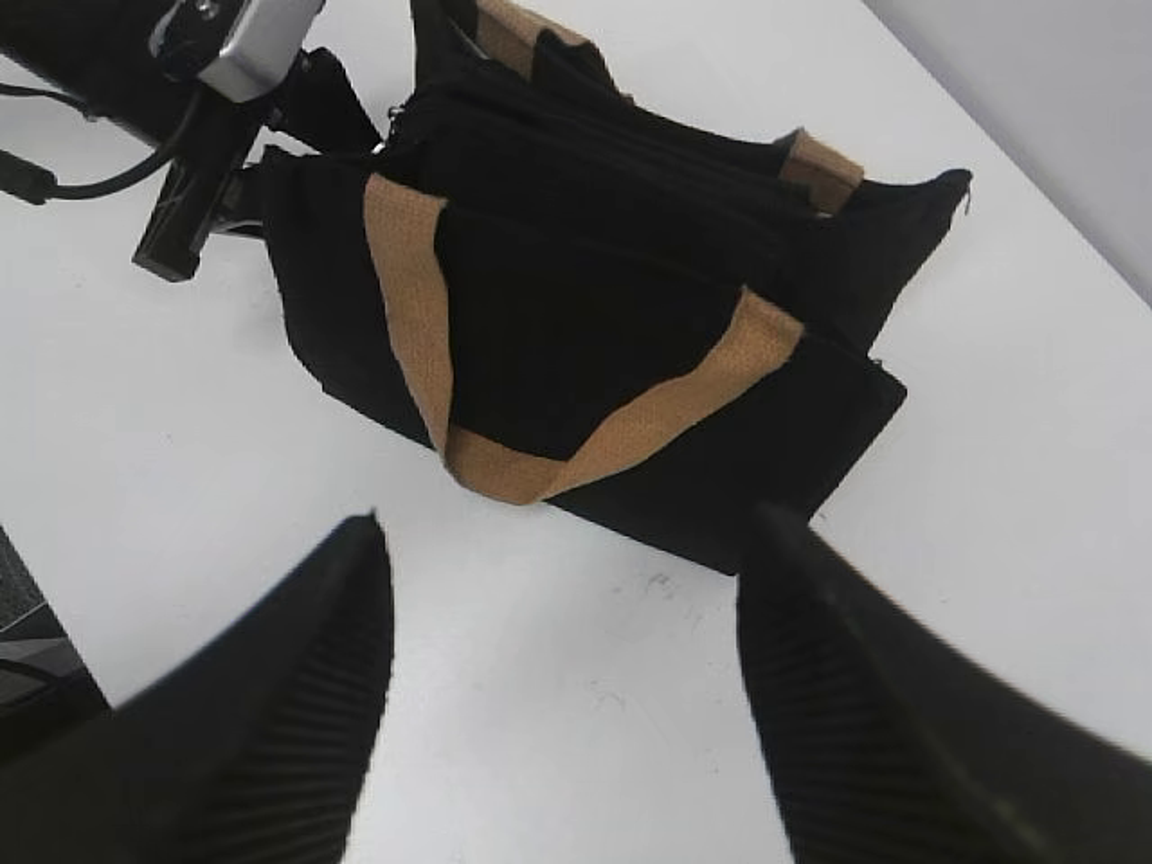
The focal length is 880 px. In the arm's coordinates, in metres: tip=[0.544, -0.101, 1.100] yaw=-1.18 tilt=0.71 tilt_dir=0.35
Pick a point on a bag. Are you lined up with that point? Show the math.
Bag: at (594, 306)
Spot straight below the gripper: (539, 636)
Gap right in the picture ≈ 0.017 m
Gap up in the picture ≈ 0.108 m
Picture right, in the arm's axes = (cos(yaw), sin(yaw)) = (cos(-1.18), sin(-1.18)) = (0.381, -0.925)
Picture up, in the arm's axes = (-sin(yaw), cos(yaw)) = (0.925, 0.381)
Move = gap right * picture right + gap up * picture up = 0.017 * (0.381, -0.925) + 0.108 * (0.925, 0.381) = (0.106, 0.025) m
Target = tip + move = (0.544, -0.101) + (0.106, 0.025) = (0.650, -0.076) m
Distance to move = sqrt(0.106^2 + 0.025^2) = 0.109 m
Lined up (within 0.02 m)? 0.109 >= 0.02, so no
